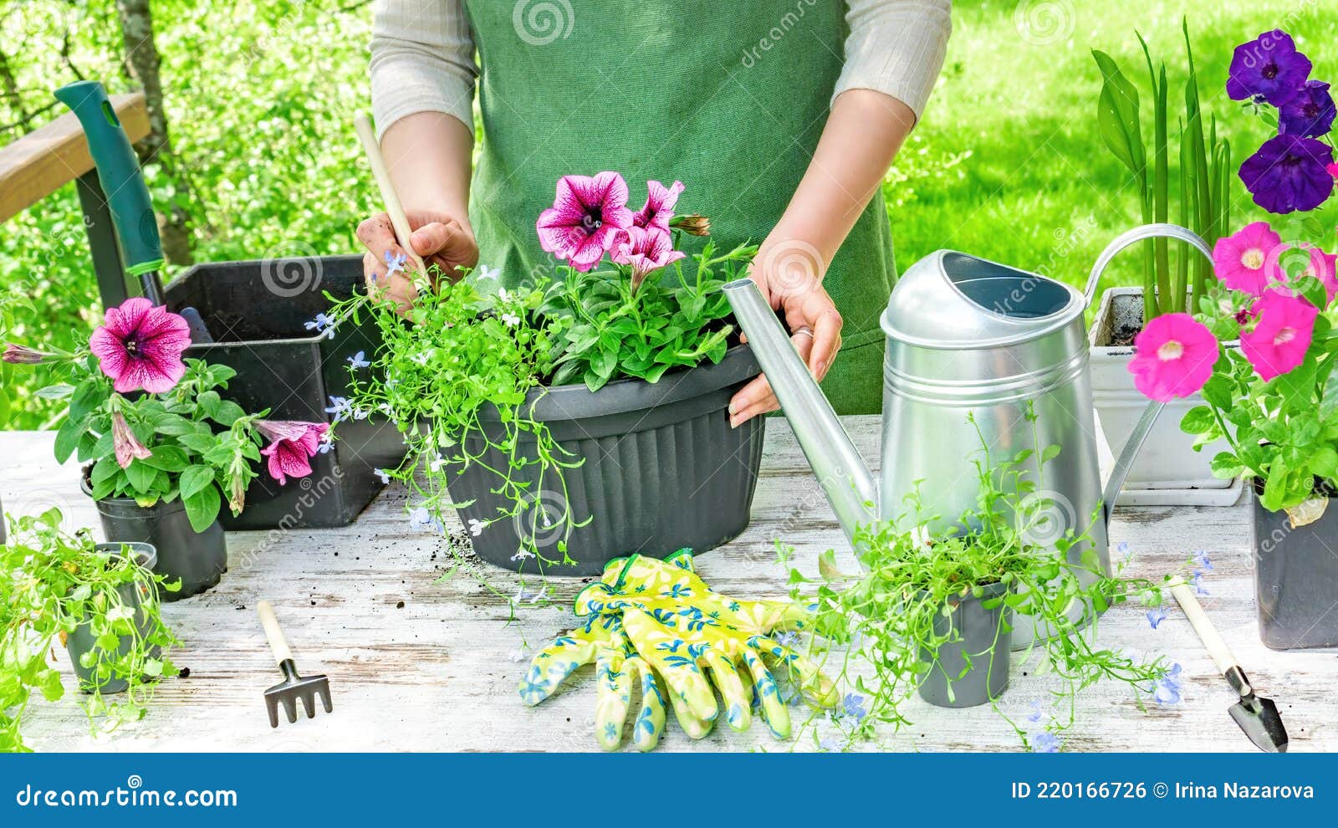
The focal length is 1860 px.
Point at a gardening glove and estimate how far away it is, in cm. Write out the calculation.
Pixel: (707, 640)
Opposite edges: (602, 578), (833, 704)
Size in pixels = sqrt((833 - 602)^2 + (704 - 578)^2) = 263 px
Real size: about 20.6 cm
Depth = focal length * real size / size in pixels = 1860 * 20.6 / 263 = 145.7 cm
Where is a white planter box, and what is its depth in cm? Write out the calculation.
Pixel: (1166, 437)
Opposite edges: (1101, 296), (1190, 504)
Size in pixels = sqrt((1190 - 1101)^2 + (504 - 296)^2) = 226 px
Real size: about 20.4 cm
Depth = focal length * real size / size in pixels = 1860 * 20.4 / 226 = 167.9 cm
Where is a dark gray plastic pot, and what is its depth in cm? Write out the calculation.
Pixel: (628, 468)
Opposite edges: (465, 519), (764, 426)
Size in pixels = sqrt((764 - 465)^2 + (519 - 426)^2) = 313 px
Real size: about 26.9 cm
Depth = focal length * real size / size in pixels = 1860 * 26.9 / 313 = 159.9 cm
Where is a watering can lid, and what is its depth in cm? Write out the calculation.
Pixel: (976, 304)
Opposite edges: (887, 304), (1085, 304)
Size in pixels = 1085 - 887 = 198 px
Real size: about 14.9 cm
Depth = focal length * real size / size in pixels = 1860 * 14.9 / 198 = 140.0 cm
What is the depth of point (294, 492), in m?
1.749
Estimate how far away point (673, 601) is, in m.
1.518
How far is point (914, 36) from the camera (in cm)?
188.6
